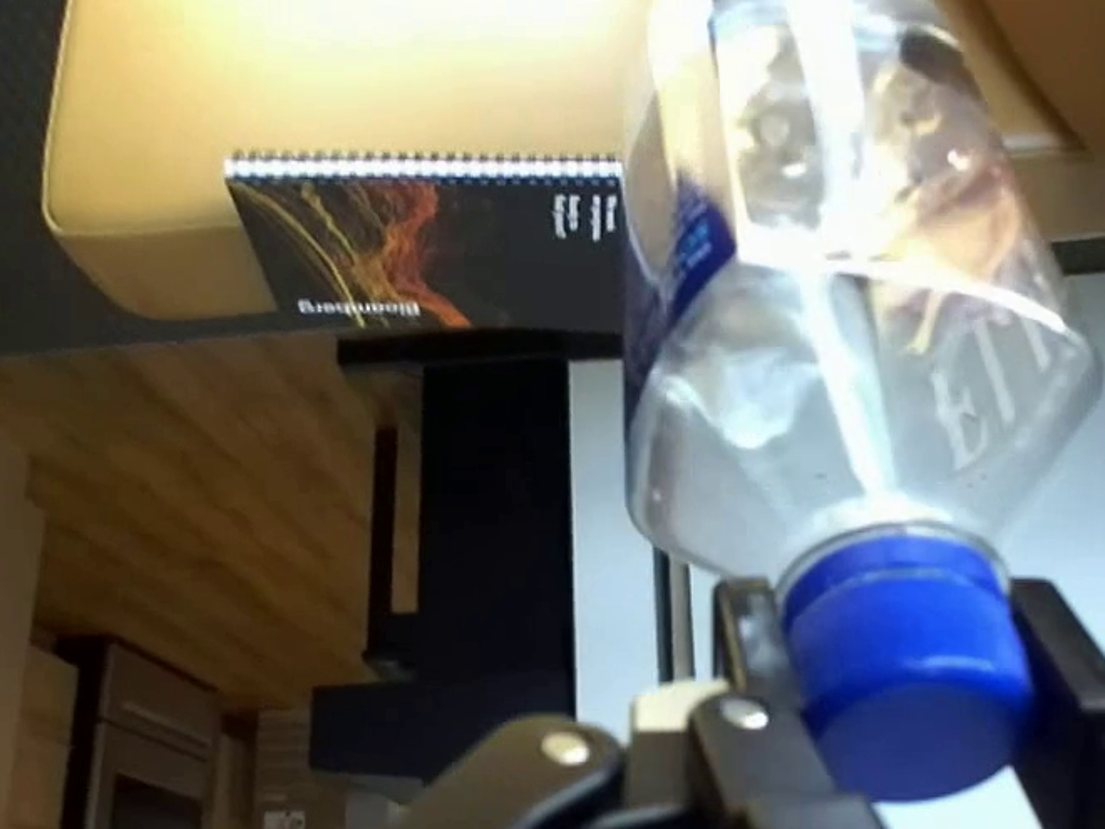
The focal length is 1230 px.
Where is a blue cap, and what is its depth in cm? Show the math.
Pixel: (901, 628)
Endpoints: (874, 538), (941, 794)
Size in the image = sqrt((941 - 874)**2 + (794 - 538)**2) = 265 px
Physical size ~ 3.4 cm
Distance from the camera = focal length * physical size / size in the image = 1230 * 3.4 / 265 = 15.8 cm
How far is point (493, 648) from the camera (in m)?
1.972
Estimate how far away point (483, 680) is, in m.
1.953
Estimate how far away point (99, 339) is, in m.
2.119
